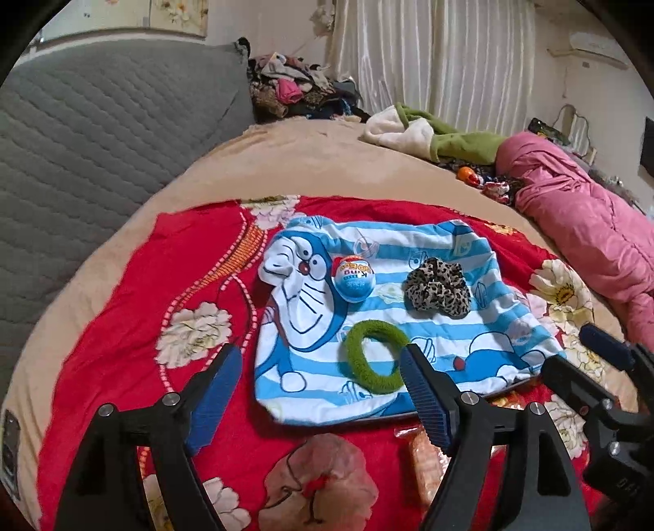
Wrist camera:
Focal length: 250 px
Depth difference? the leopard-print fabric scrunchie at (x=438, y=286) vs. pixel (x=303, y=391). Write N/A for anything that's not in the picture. About 0.070 m.
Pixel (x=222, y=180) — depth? About 0.594 m.
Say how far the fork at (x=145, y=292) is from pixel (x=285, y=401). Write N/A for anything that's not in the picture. N/A
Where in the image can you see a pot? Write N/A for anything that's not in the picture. N/A
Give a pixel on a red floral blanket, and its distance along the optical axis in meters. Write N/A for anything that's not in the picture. (x=123, y=311), 0.252 m
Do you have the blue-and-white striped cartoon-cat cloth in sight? Yes.
